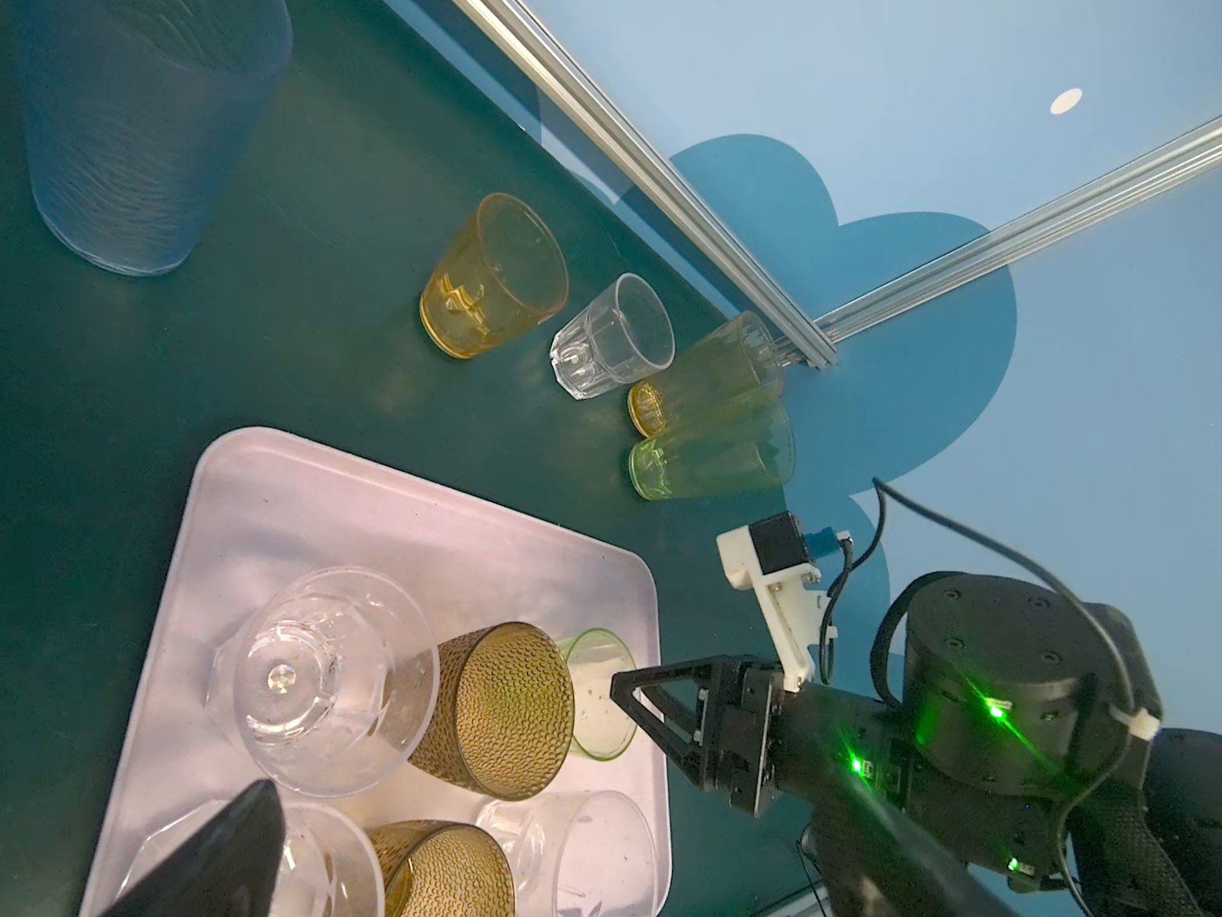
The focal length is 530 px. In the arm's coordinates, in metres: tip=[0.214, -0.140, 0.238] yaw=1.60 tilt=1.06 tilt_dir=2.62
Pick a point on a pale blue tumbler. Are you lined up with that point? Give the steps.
Pale blue tumbler: pixel (152, 59)
Where the gripper would land if lowered vertically: (212, 751)
Gap right in the image ≈ -0.087 m
Gap up in the image ≈ 0.198 m
Image right, in the arm's axes = (cos(yaw), sin(yaw)) = (cos(1.60), sin(1.60)) = (-0.029, 1.000)
Image up, in the arm's axes = (-sin(yaw), cos(yaw)) = (-1.000, -0.029)
Move = gap right × image right + gap up × image up = -0.087 × (-0.029, 1.000) + 0.198 × (-1.000, -0.029) = (-0.195, -0.093) m
Target = tip + move = (0.214, -0.140) + (-0.195, -0.093) = (0.019, -0.233) m
Distance to move = √((-0.195)² + (-0.093)²) = 0.216 m
Lined up (within 0.02 m)? 0.216 ≥ 0.02, so no
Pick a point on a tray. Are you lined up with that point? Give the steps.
Tray: pixel (293, 507)
Where the gripper would land if lowered vertically: (212, 751)
Gap right in the image ≈ 0.016 m
Gap up in the image ≈ 0.115 m
Image right, in the arm's axes = (cos(yaw), sin(yaw)) = (cos(1.60), sin(1.60)) = (-0.029, 1.000)
Image up, in the arm's axes = (-sin(yaw), cos(yaw)) = (-1.000, -0.029)
Move = gap right × image right + gap up × image up = 0.016 × (-0.029, 1.000) + 0.115 × (-1.000, -0.029) = (-0.115, 0.013) m
Target = tip + move = (0.214, -0.140) + (-0.115, 0.013) = (0.099, -0.127) m
Distance to move = √((-0.115)² + 0.013²) = 0.116 m
Lined up (within 0.02 m)? 0.116 ≥ 0.02, so no
